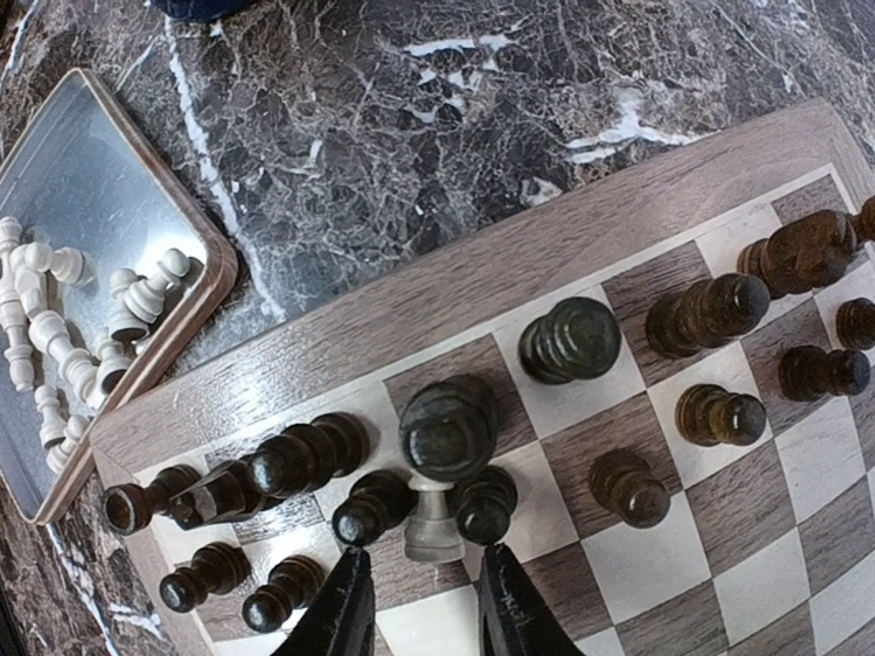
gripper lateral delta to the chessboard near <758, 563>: right by 3.7 inches
